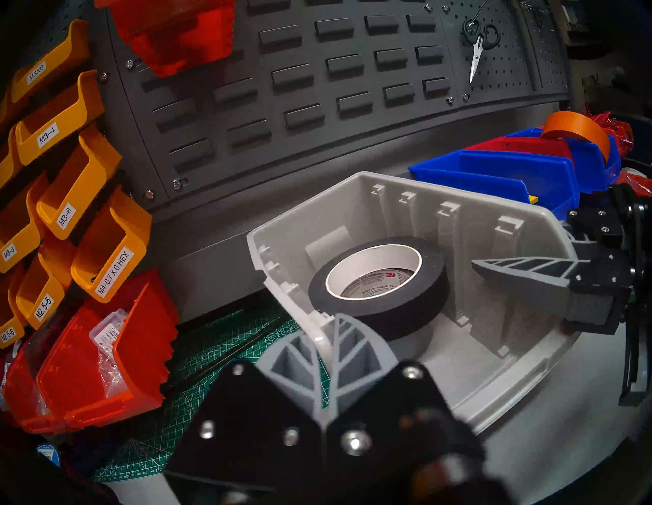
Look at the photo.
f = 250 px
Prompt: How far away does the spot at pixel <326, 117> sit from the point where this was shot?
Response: 31.3 centimeters

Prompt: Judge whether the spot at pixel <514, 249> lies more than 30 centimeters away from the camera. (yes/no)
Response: no

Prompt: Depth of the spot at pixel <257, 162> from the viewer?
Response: 30.5 centimeters

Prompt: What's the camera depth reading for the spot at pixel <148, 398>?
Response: 16.8 centimeters

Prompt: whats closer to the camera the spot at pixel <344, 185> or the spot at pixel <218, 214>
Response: the spot at pixel <344, 185>

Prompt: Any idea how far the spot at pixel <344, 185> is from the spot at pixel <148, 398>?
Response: 26.5 centimeters

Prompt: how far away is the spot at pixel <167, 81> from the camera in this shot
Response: 23.9 centimeters

